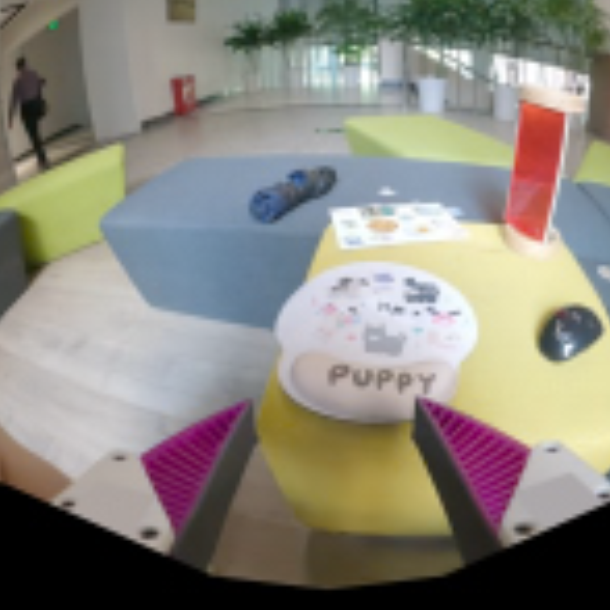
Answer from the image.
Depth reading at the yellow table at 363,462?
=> 32 centimetres
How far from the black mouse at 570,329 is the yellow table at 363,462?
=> 26 centimetres
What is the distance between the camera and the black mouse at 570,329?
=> 31 centimetres
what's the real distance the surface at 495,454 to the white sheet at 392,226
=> 51 centimetres
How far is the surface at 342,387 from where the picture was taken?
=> 31 centimetres
